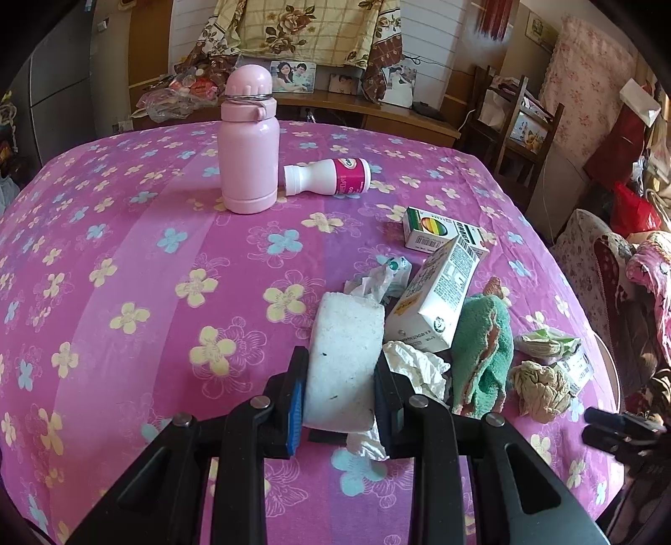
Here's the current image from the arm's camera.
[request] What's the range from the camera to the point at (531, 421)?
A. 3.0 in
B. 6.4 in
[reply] B
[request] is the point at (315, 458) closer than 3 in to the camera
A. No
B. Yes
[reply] A
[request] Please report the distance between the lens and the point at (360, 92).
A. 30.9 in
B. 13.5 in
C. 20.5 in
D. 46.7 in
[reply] D
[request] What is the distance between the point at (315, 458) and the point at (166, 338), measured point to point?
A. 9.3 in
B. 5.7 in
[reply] B
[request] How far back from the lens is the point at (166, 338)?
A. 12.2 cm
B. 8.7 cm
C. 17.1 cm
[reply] C
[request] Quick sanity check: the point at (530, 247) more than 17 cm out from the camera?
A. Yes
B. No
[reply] A
